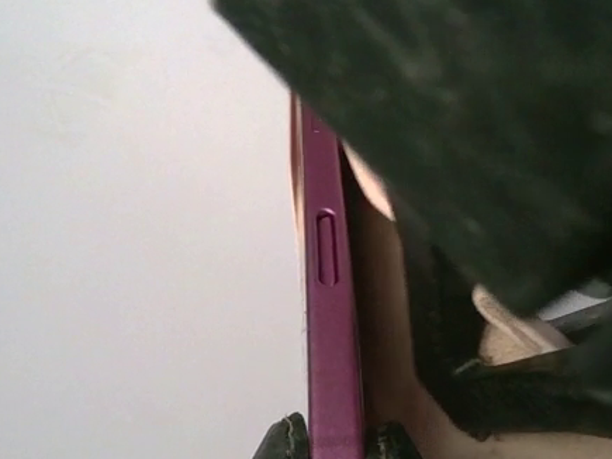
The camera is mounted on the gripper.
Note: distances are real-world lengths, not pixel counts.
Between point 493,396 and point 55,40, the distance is 0.482 metres.
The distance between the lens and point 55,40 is 0.480 metres.
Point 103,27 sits 0.469 metres from the camera.
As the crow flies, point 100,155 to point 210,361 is 0.180 metres.
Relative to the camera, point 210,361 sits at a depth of 0.468 metres.
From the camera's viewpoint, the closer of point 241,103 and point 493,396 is point 493,396.
